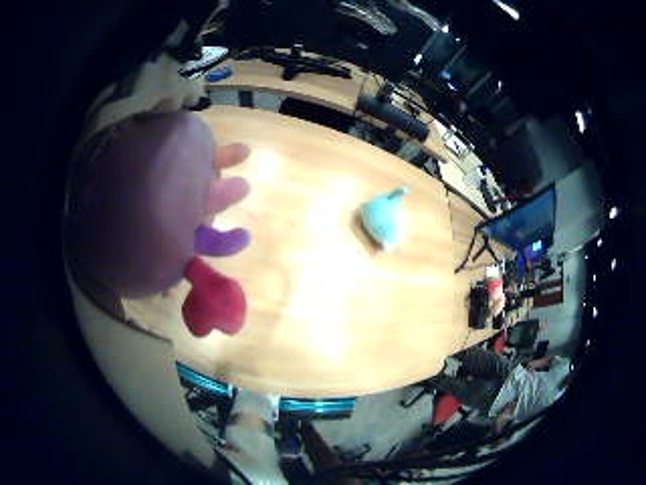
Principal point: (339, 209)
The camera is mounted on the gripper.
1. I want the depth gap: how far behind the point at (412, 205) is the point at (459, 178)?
~268 mm
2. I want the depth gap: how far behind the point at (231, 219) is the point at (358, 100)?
~126 mm
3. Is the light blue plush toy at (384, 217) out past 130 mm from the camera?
yes
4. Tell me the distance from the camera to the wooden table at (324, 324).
~282 mm
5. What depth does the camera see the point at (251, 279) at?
~269 mm
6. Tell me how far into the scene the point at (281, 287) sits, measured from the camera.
~282 mm
